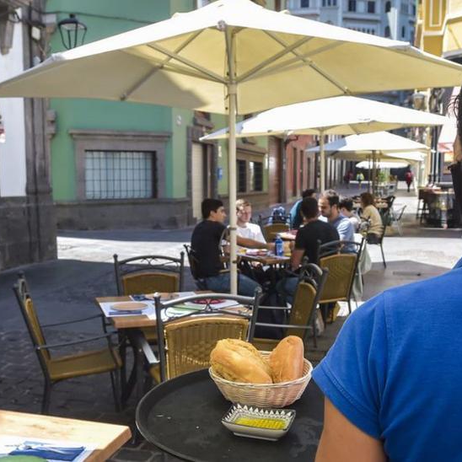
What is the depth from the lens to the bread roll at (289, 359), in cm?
210.4
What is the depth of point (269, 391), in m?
2.027
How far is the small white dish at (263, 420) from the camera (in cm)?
189.9
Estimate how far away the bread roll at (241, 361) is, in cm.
206.4
